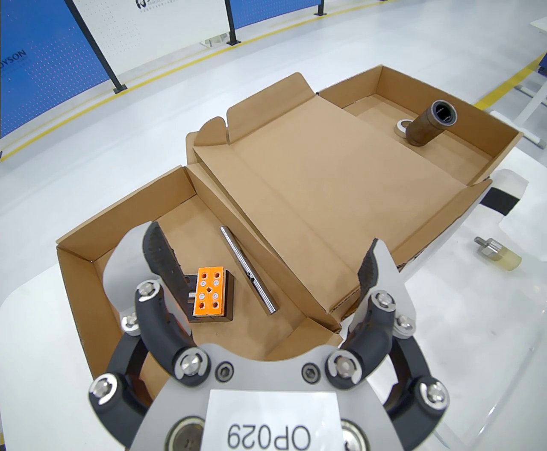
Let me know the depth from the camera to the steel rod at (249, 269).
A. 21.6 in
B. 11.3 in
B. 11.3 in

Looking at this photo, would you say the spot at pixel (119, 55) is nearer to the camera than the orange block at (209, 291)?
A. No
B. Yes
A. No

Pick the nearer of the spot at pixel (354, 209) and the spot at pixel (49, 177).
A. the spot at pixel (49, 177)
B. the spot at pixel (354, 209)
B. the spot at pixel (354, 209)

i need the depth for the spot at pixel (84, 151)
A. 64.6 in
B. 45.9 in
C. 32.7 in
A. 64.6 in

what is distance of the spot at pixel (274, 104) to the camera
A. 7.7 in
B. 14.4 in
B. 14.4 in

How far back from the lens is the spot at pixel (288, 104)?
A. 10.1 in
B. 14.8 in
B. 14.8 in

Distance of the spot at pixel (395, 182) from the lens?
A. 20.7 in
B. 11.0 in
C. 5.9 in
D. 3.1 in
B. 11.0 in

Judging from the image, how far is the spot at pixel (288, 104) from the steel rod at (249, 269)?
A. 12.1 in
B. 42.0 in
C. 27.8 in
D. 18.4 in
A. 12.1 in

